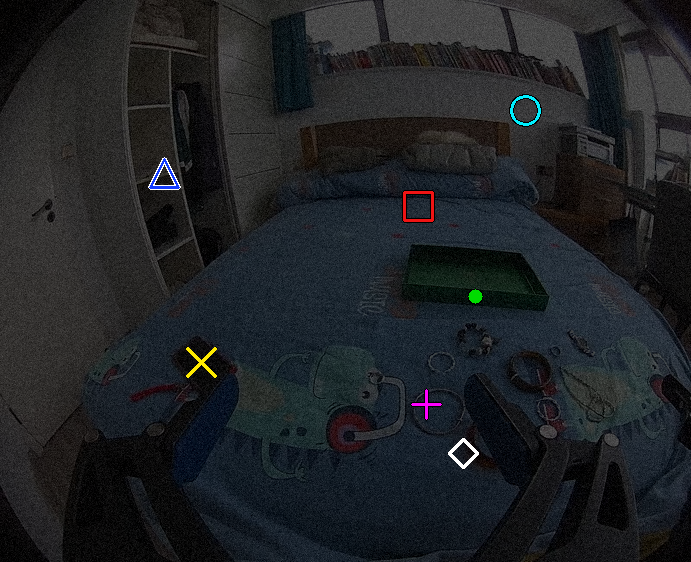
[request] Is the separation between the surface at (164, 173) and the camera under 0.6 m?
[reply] No.
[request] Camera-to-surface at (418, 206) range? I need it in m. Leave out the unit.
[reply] 1.182
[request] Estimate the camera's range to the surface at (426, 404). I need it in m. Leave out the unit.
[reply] 0.312
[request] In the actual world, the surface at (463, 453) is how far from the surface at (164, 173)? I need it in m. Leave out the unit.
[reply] 1.487
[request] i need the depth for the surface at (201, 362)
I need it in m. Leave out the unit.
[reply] 0.411
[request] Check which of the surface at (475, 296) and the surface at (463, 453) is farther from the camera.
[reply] surface at (475, 296)
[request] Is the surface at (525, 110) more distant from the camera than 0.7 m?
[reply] Yes.
